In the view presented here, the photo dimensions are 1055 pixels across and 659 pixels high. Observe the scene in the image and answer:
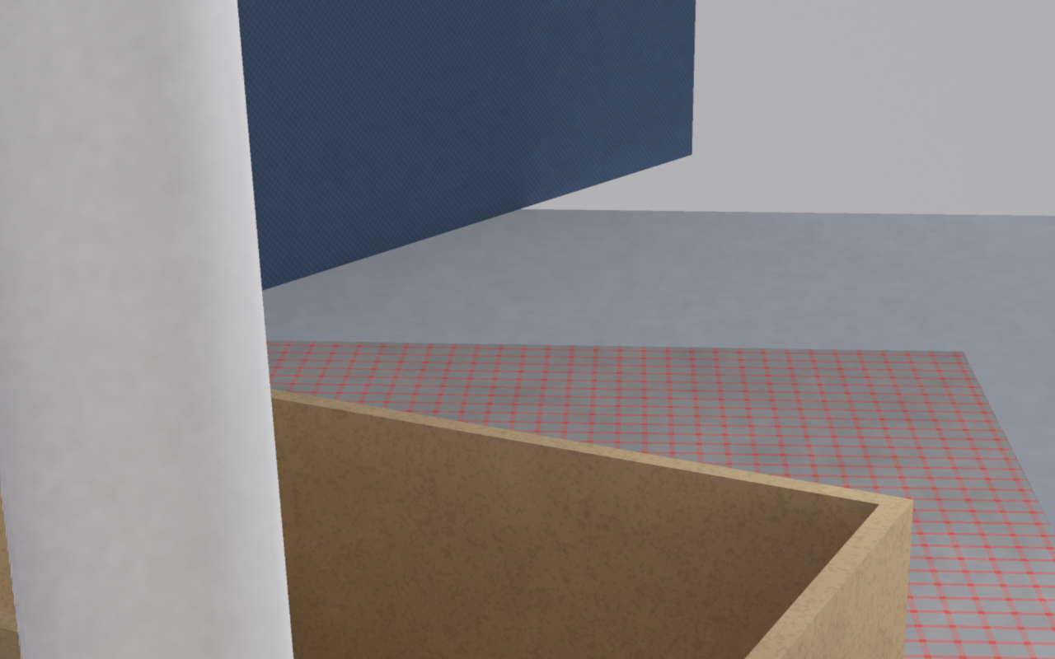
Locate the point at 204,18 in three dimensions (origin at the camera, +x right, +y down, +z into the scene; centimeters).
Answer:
(-8.6, -8.3, 53.9)

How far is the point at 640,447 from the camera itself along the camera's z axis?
1500 millimetres

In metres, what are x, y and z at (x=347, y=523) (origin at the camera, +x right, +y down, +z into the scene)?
(-0.097, 0.105, 1.092)

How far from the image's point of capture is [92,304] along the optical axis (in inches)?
21.14

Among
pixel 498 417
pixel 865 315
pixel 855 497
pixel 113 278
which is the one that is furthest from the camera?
pixel 865 315

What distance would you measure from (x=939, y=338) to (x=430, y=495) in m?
3.380

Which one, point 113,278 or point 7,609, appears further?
point 7,609

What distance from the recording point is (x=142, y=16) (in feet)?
1.719

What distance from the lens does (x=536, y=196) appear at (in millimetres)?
5459

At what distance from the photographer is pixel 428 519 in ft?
3.501

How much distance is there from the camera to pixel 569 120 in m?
5.515

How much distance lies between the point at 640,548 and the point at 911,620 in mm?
278

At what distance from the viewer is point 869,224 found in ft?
17.230

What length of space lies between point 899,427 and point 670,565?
57.6cm

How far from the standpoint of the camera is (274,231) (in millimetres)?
4658

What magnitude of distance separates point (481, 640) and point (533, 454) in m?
0.115

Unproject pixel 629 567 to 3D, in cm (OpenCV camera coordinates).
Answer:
(5.1, 12.0, 101.9)

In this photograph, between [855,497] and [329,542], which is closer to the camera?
[855,497]

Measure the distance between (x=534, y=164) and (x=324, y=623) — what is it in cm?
435.0

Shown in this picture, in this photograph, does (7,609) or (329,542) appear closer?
(7,609)

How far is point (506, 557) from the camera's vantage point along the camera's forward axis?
1.051 meters

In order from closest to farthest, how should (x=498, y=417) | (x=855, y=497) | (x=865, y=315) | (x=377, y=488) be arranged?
(x=855, y=497) → (x=377, y=488) → (x=498, y=417) → (x=865, y=315)

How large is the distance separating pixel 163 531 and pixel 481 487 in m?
0.497
